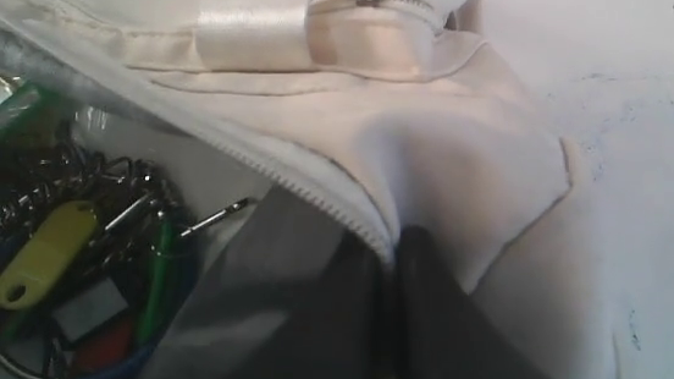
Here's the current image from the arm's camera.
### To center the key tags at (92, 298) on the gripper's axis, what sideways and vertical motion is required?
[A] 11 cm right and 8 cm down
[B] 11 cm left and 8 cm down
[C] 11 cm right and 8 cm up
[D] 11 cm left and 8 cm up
[B]

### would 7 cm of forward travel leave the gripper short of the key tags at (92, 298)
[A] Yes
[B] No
[A]

